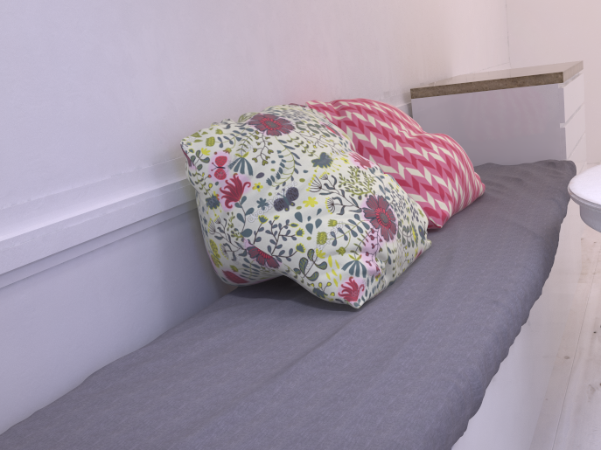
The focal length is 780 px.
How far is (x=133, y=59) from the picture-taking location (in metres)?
1.73

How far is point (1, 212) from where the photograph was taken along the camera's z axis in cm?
135

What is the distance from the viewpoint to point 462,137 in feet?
11.5

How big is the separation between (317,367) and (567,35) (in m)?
5.35

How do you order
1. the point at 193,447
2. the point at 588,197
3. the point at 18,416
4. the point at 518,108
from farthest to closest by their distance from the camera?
1. the point at 518,108
2. the point at 588,197
3. the point at 18,416
4. the point at 193,447

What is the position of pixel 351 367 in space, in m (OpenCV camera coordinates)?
(0.09, 0.25, 1.35)

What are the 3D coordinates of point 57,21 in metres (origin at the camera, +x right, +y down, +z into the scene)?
(-0.47, -0.39, 1.51)

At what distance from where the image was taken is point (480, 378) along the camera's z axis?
1293 millimetres

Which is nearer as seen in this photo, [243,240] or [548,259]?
[243,240]

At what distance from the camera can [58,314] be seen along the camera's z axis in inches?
58.2

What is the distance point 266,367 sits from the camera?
4.58 ft

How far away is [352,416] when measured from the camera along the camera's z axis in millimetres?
1150

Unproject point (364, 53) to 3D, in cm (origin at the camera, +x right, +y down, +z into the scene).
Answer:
(25, -68, 312)

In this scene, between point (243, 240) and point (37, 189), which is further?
point (243, 240)

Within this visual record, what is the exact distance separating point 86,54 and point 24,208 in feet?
1.22

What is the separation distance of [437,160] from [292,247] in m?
0.83

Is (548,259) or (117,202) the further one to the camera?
(548,259)

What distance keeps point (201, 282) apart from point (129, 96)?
1.66 feet

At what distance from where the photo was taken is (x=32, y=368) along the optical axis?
1.41 meters

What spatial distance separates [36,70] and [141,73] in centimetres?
33

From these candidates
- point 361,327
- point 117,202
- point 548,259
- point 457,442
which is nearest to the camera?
point 457,442

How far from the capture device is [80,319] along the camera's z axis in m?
1.53

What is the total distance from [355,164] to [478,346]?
2.01 ft
